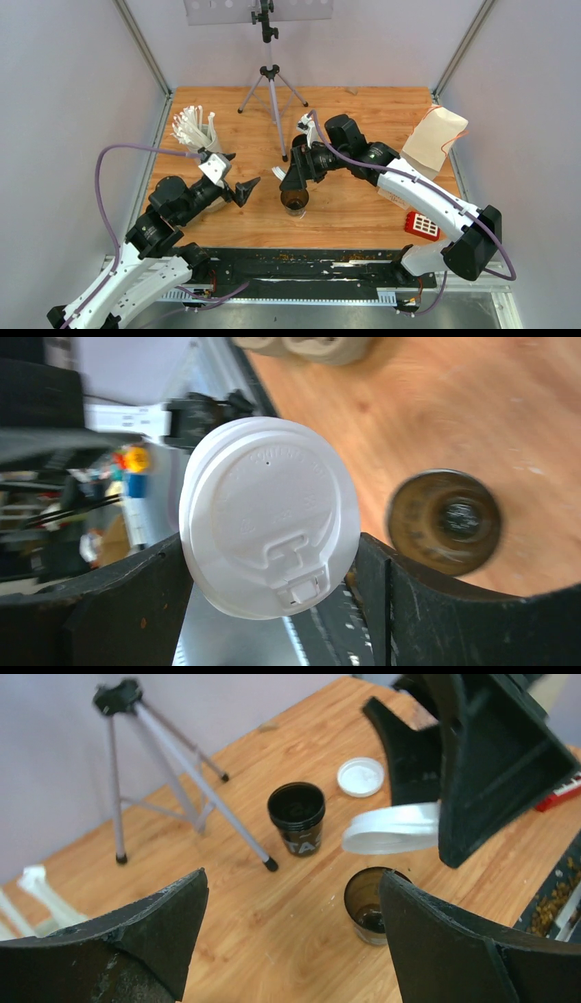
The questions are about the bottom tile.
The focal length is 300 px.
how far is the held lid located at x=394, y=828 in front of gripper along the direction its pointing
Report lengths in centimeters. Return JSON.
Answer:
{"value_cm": 3.9}
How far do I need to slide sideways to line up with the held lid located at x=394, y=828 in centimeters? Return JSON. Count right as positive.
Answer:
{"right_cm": 6.1}
